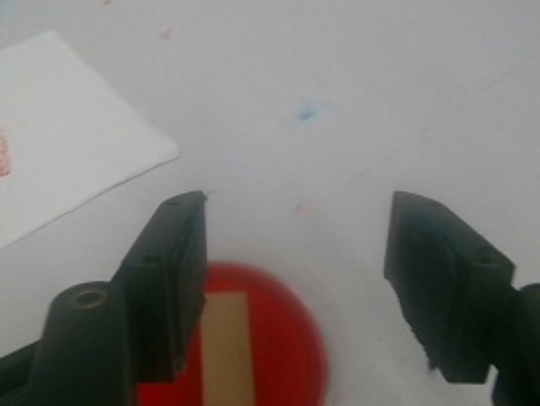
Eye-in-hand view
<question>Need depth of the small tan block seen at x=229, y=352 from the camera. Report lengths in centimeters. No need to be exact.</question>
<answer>13</answer>
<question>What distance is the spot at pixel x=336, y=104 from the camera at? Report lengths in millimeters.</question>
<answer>240</answer>
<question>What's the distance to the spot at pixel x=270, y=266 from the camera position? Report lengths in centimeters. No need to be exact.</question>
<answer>18</answer>
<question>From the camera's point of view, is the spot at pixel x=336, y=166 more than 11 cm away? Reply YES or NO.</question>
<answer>YES</answer>
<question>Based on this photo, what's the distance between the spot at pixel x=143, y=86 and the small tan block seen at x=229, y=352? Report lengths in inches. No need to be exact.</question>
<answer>6</answer>
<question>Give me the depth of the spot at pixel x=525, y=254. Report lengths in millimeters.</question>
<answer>211</answer>
